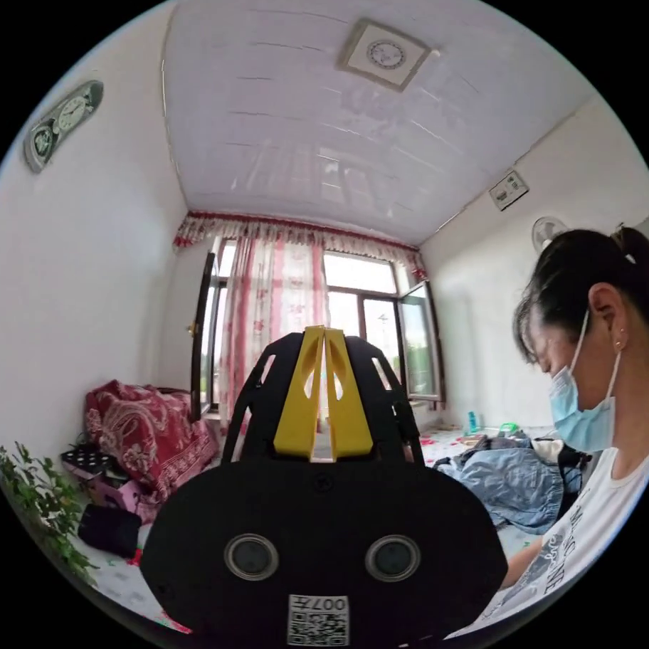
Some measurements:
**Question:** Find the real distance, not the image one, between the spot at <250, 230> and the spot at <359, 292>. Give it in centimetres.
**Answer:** 141 centimetres

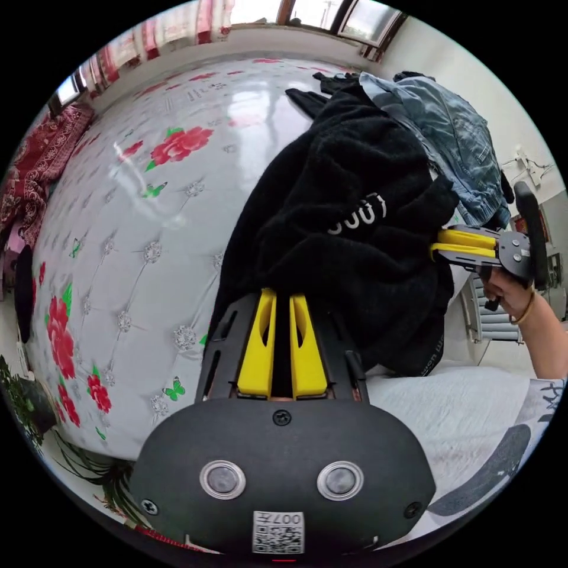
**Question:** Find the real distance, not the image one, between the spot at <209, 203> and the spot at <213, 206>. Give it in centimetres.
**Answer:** 1 centimetre

